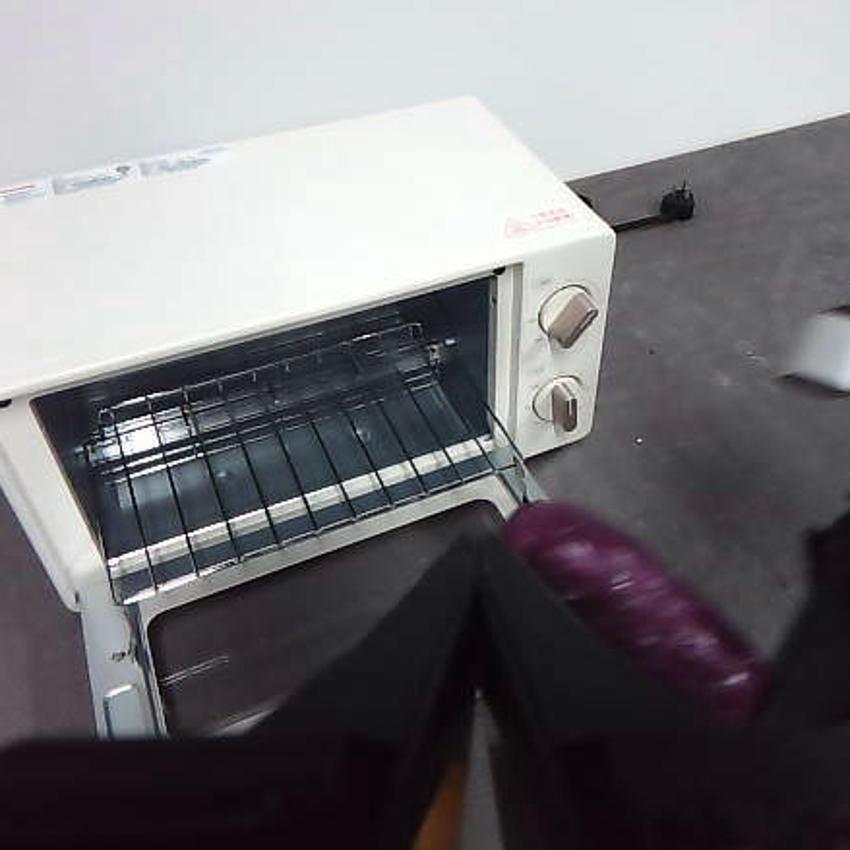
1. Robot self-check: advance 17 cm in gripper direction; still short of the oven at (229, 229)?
Yes
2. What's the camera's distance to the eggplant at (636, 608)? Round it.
23 cm
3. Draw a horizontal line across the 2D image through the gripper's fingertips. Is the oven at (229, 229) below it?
No
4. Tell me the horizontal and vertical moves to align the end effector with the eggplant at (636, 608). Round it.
4 cm right, then 7 cm down
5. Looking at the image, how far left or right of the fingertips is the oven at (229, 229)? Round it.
15 cm left
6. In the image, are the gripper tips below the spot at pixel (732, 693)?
No
